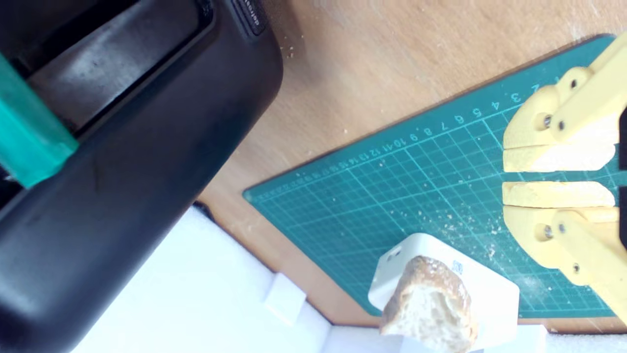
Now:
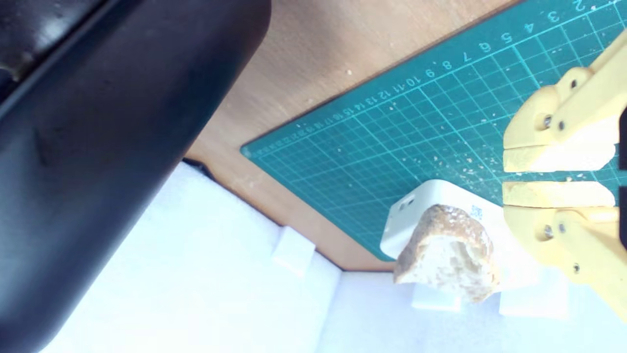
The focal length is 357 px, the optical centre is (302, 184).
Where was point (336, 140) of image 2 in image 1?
[332, 191]
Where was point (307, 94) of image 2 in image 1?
[308, 147]
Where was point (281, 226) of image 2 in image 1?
[274, 273]
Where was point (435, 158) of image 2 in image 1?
[419, 212]
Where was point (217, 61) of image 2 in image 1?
[235, 112]
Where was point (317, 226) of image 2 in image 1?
[309, 274]
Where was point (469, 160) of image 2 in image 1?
[449, 216]
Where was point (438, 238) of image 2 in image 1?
[420, 288]
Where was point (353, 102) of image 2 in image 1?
[348, 157]
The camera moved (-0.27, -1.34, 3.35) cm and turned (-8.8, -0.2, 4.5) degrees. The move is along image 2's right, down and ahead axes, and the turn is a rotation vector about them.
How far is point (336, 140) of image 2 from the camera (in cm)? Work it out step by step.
Match in image 1: (332, 191)
Lens distortion: small
Corrected for the turn = (332, 191) rotated by (8.8, 0.2, -4.5) degrees = (332, 133)
Parallax in y = 133 − 140 = -7 px, too small to triangulate
Depth by eye ≈ 39.5 cm
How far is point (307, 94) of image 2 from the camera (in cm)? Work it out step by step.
Match in image 1: (308, 147)
Lens distortion: small
Corrected for the turn = (308, 147) rotated by (8.8, 0.2, -4.5) degrees = (304, 90)
Parallax in y = 90 − 94 = -4 px, too small to triangulate
Depth by eye ≈ 35.7 cm
